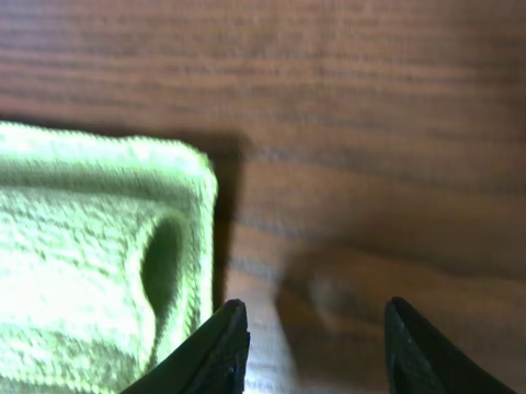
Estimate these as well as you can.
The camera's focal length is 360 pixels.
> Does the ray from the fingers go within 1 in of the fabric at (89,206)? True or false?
false
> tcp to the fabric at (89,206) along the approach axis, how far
The fabric at (89,206) is 19 mm ahead.
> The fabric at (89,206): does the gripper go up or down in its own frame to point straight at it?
Go up.
